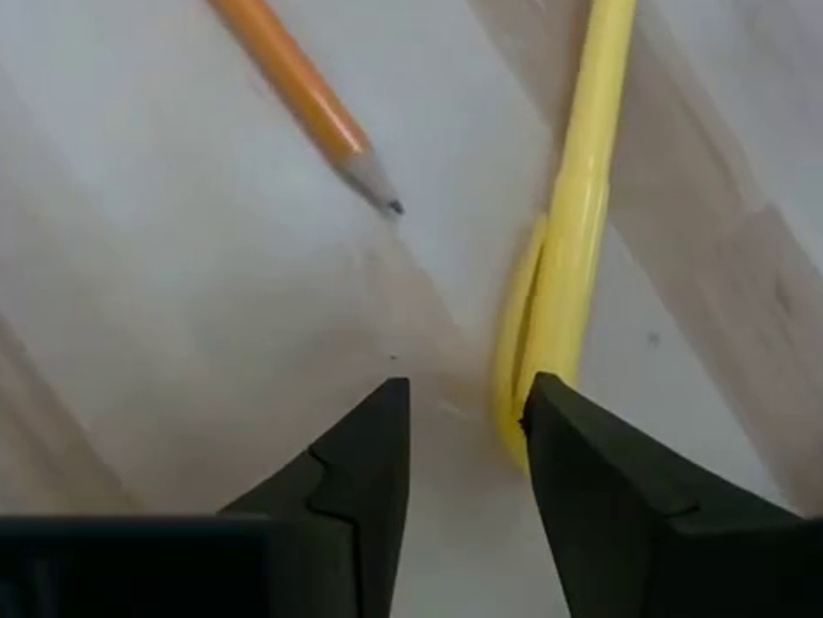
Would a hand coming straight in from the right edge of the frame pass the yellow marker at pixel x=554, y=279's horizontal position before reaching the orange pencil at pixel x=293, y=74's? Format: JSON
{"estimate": "yes"}
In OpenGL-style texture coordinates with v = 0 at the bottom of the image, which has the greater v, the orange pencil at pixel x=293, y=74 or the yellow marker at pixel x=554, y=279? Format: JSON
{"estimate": "the orange pencil"}
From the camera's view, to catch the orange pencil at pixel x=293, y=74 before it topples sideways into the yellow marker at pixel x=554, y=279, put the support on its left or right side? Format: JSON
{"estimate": "right"}
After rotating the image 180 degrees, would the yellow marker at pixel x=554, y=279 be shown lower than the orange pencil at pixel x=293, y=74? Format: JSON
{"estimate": "no"}
